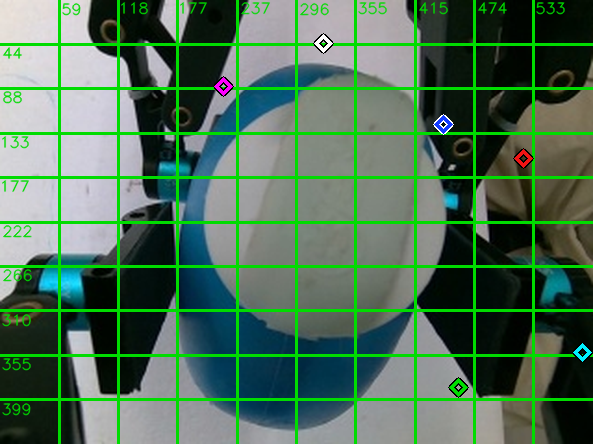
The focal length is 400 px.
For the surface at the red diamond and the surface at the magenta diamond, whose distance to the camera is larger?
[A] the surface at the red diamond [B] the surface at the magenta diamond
[A]
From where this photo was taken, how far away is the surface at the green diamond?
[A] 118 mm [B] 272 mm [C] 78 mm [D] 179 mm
[B]
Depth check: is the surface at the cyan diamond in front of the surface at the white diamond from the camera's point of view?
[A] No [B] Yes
[B]
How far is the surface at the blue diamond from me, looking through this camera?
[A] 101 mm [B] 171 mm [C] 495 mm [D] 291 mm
[A]
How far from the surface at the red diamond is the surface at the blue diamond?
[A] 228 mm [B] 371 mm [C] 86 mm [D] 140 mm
[B]
